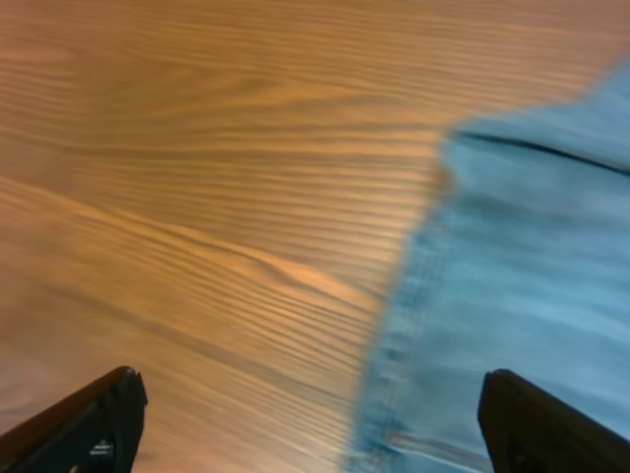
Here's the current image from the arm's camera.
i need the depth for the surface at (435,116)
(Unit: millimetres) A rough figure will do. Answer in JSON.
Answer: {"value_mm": 265}
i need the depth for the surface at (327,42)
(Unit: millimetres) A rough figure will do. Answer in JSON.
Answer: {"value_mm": 290}
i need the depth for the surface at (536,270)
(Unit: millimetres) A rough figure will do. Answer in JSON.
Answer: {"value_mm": 242}
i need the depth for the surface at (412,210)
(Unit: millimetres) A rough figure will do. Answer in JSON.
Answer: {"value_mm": 264}
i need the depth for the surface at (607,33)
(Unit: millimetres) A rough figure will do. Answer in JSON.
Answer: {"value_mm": 240}
